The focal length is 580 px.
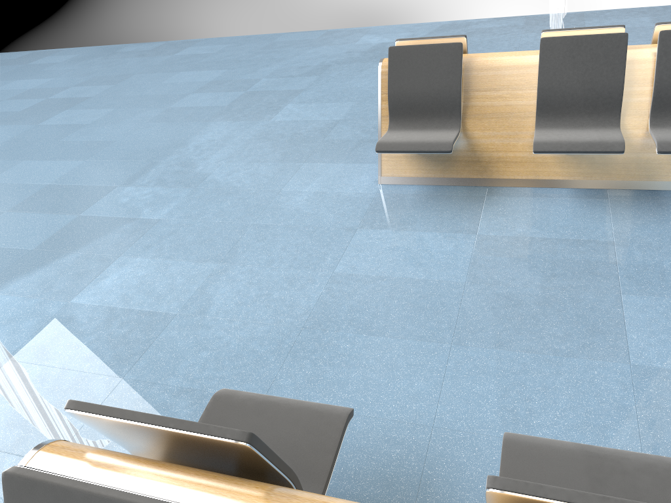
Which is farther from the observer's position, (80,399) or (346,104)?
(346,104)

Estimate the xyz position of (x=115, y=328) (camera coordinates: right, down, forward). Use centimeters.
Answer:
(-118, 41, 311)

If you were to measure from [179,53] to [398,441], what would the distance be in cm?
827

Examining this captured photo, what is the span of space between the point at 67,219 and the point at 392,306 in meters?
2.75

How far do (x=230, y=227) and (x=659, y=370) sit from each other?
2630 millimetres

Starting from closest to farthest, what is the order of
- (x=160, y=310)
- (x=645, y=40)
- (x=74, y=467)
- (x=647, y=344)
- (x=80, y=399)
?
(x=74, y=467), (x=647, y=344), (x=80, y=399), (x=160, y=310), (x=645, y=40)

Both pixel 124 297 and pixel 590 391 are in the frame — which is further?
pixel 124 297

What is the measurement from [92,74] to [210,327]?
23.0 feet

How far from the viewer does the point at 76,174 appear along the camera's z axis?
5.15 m

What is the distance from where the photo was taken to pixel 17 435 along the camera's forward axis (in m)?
2.54

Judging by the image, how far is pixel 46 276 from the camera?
3681 mm

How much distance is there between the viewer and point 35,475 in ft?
3.90

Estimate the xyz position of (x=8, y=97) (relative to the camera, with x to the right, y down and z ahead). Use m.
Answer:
(-4.54, -2.14, 8.06)

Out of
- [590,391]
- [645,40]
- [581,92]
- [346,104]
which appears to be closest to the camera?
[590,391]

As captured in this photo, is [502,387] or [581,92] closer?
[502,387]

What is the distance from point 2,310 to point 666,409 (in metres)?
3.44

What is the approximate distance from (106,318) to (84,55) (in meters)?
8.27

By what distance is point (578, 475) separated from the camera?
1.57 m

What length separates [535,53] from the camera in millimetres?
3701

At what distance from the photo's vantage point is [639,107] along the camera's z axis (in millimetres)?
3538

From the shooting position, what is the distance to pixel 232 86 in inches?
276

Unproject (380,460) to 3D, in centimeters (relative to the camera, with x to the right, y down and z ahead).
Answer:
(17, 78, 218)

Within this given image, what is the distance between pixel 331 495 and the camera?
81.9 inches
